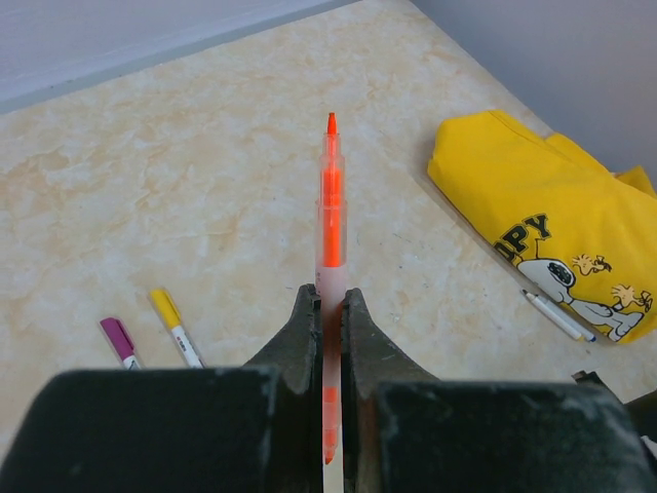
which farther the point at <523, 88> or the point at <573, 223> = The point at <523, 88>
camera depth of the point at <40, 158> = 418 mm
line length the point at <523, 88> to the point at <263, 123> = 455 mm
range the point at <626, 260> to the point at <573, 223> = 69 mm
